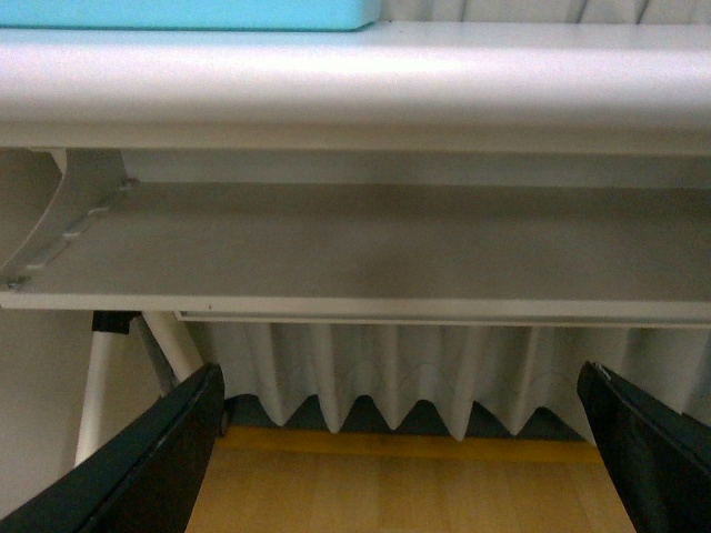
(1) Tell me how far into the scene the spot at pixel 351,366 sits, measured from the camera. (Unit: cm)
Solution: That's 85 centimeters.
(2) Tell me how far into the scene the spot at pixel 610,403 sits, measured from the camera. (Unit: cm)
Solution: That's 9 centimeters.
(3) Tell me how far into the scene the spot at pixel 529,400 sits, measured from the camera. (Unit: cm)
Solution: That's 85 centimeters.
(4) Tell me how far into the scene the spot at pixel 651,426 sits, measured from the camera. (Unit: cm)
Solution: That's 8 centimeters.
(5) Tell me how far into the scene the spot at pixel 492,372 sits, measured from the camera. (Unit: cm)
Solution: That's 86 centimeters.
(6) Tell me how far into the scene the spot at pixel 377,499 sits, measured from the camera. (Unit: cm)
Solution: That's 78 centimeters.
